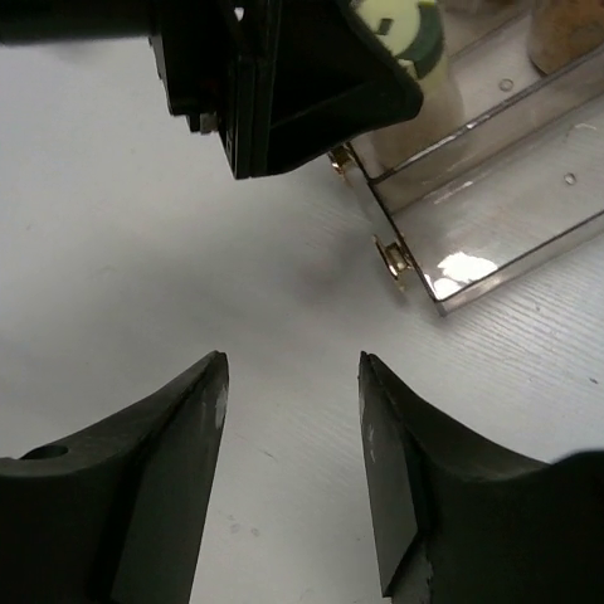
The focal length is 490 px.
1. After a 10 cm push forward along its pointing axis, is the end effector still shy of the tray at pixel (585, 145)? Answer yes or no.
Yes
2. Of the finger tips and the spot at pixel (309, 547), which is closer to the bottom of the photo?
The spot at pixel (309, 547)
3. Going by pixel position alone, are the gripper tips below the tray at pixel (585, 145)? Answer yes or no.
Yes
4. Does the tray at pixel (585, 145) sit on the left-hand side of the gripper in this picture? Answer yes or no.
No
